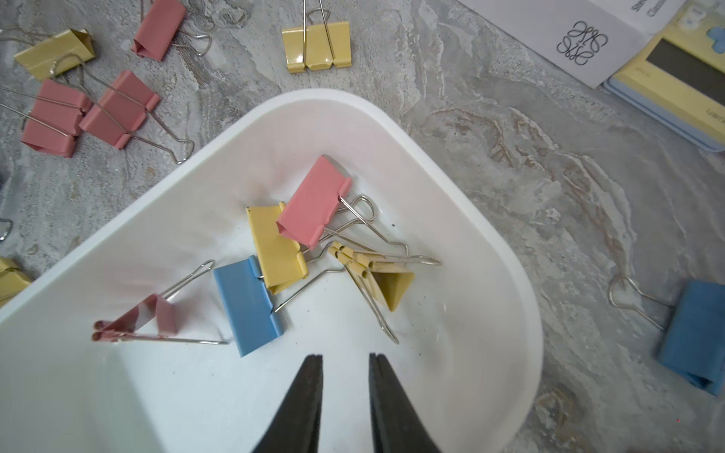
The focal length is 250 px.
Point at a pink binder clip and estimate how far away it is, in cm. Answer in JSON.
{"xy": [155, 307], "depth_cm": 13.6}
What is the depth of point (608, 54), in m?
0.16
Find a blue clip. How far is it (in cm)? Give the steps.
Position in the image: (242, 290)
Edges: (233, 264), (262, 345)
Apparent size = √((262 - 233)² + (345 - 264)²) = 86 px
Physical size ≈ 5.0 cm
Depth = focal length × physical size / apparent size = 250 × 5.0 / 86 = 14.5 cm
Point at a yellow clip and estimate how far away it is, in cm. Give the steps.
Position in the image: (283, 265)
Edges: (267, 207), (289, 286)
Apparent size = √((289 - 267)² + (286 - 207)²) = 82 px
Physical size ≈ 4.8 cm
Depth = focal length × physical size / apparent size = 250 × 4.8 / 82 = 14.6 cm
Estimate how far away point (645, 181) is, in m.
0.17
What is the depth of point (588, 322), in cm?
15.2
